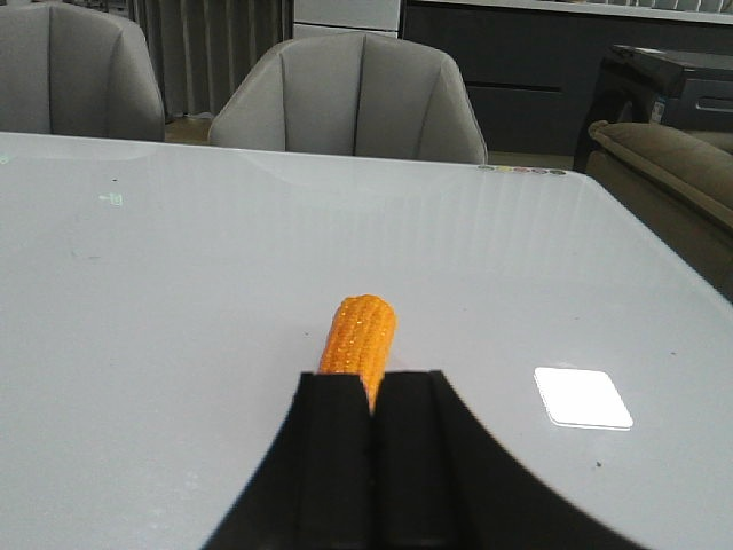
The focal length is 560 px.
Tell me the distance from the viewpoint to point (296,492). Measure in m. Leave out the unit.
0.083
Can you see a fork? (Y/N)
N
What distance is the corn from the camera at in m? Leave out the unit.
0.378
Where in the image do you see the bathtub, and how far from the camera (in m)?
not found
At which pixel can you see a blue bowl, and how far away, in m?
blue bowl not visible
